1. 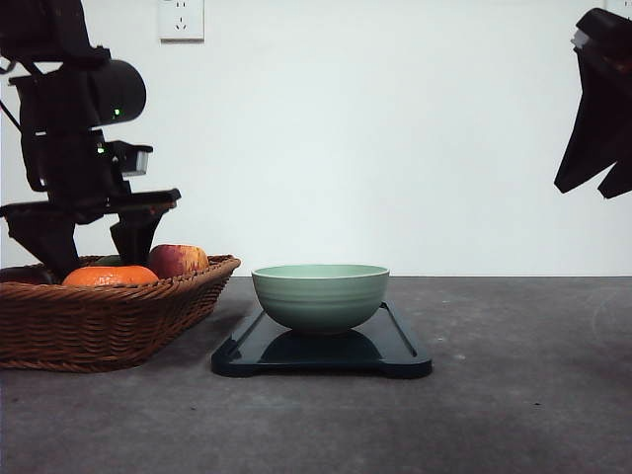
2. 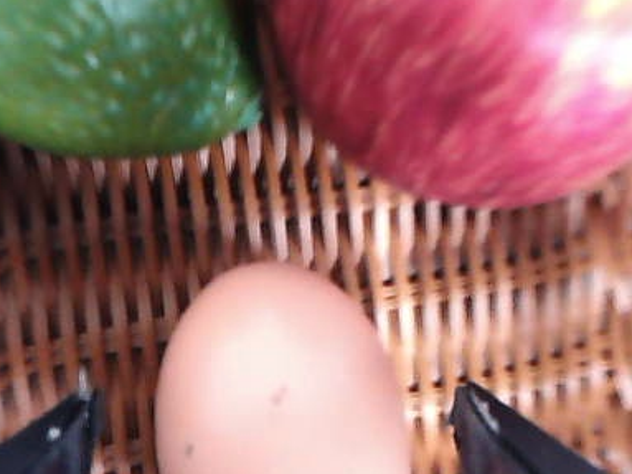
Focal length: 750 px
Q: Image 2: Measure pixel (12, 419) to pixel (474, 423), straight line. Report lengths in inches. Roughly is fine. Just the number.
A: 4
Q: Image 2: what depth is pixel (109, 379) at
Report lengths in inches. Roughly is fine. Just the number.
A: 6
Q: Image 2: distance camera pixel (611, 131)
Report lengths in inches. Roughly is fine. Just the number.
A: 4
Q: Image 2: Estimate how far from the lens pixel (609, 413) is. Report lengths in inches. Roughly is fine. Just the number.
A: 6
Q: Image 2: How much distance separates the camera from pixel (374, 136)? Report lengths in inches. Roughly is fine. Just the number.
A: 4
